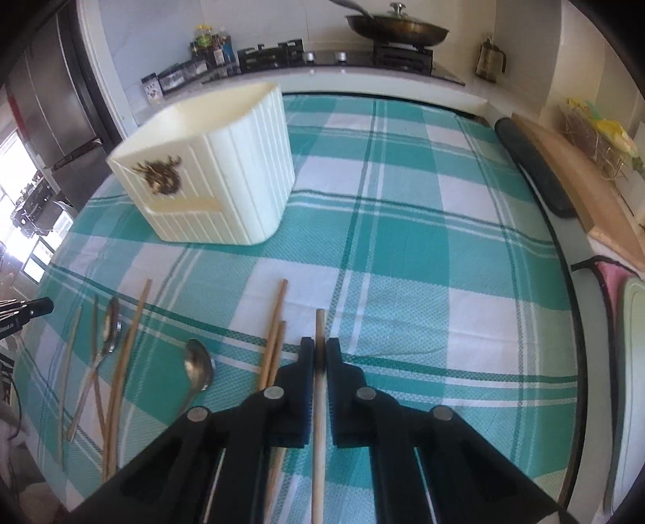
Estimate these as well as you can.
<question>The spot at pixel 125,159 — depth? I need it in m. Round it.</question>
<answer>0.14</answer>
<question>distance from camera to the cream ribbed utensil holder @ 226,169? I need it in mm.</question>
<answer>157</answer>
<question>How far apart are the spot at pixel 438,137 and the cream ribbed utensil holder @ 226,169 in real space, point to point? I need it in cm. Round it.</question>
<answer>36</answer>
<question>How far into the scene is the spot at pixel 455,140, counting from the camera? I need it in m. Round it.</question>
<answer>0.33</answer>
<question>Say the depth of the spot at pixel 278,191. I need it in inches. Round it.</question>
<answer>9</answer>
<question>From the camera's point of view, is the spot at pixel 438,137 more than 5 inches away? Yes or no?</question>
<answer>yes</answer>
